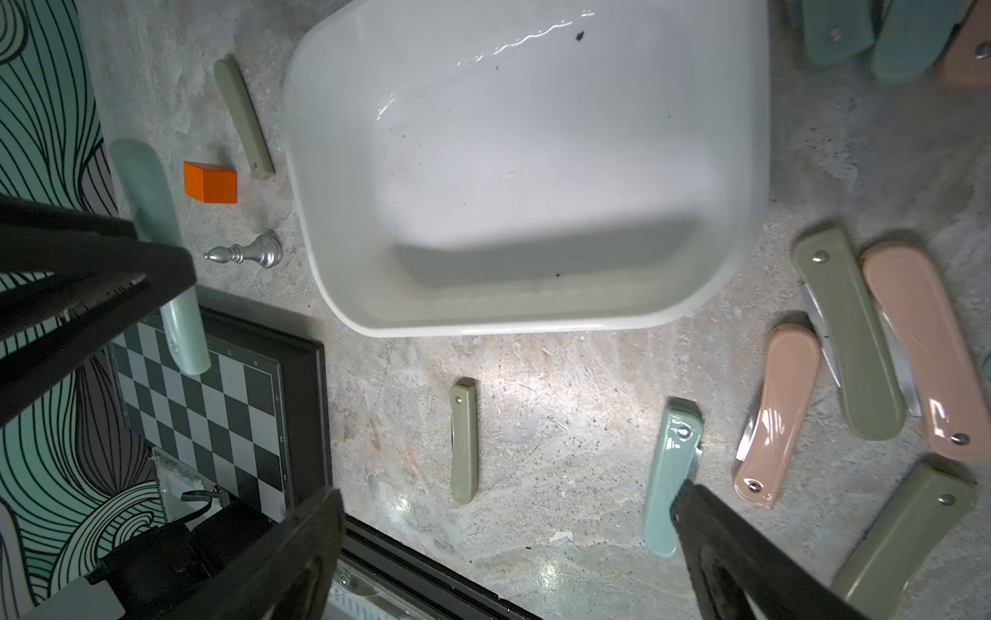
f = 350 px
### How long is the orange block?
Around 4.7 centimeters long.

